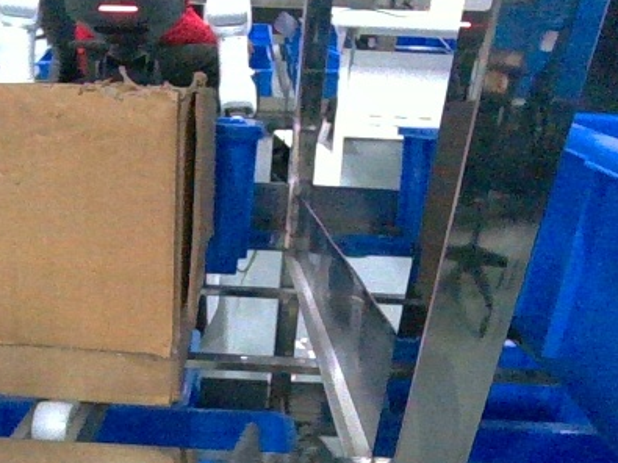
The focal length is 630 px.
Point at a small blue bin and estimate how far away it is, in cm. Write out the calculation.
Position in the image: (238, 133)
Endpoints: (228, 272), (241, 118)
Apparent size = √((241 − 228)² + (272 − 118)²) = 155 px
Actual size ≈ 18.3 cm
Depth = focal length × actual size / apparent size = 630 × 18.3 / 155 = 74.4 cm
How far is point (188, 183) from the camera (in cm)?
38.0
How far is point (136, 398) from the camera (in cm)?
40.5
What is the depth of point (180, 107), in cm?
35.7
